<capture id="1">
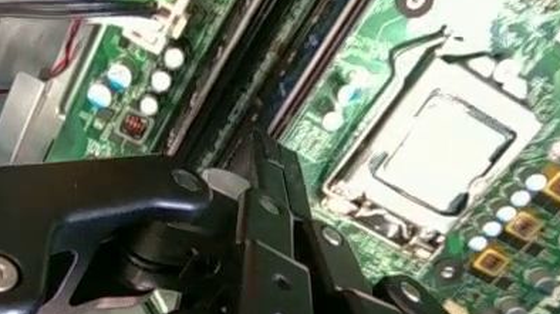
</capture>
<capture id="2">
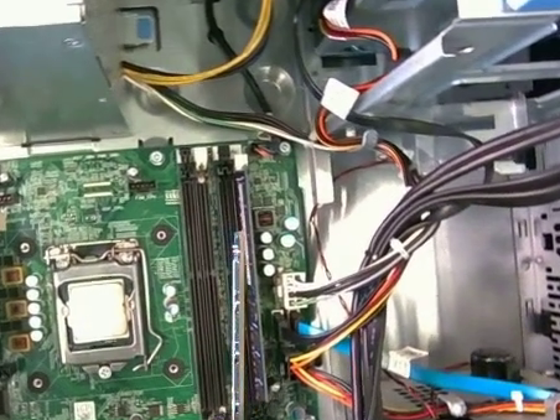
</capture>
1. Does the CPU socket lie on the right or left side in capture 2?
left
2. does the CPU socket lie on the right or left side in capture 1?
right
